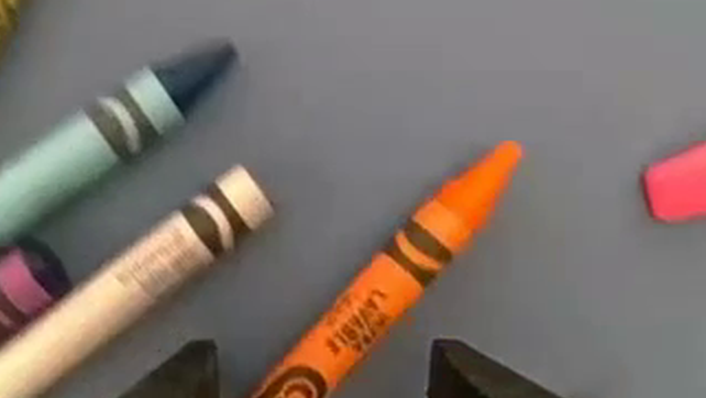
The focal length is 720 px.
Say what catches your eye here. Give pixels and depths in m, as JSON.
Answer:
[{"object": "orange crayon", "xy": [381, 308], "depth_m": 0.104}]

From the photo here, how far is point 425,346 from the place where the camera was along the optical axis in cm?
11.2

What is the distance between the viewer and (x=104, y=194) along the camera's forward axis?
4.00 inches

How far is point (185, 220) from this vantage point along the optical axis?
0.098 meters

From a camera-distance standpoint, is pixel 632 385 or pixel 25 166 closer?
pixel 25 166

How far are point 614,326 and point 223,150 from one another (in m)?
0.068

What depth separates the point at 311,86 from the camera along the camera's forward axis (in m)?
0.107

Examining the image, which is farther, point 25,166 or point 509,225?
point 509,225

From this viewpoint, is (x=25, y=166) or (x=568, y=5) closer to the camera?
(x=25, y=166)

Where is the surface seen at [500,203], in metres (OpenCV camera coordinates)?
(0.022, 0.001, 0.114)

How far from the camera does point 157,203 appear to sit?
10.3 cm

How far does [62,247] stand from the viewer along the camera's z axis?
100 mm

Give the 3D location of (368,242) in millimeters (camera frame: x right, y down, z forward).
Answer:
(2, 7, 110)

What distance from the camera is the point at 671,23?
0.119 m

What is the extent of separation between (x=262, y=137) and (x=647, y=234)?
63 millimetres

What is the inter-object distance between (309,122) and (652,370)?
69 millimetres

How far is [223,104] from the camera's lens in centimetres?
10.5

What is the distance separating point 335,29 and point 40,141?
1.82 inches
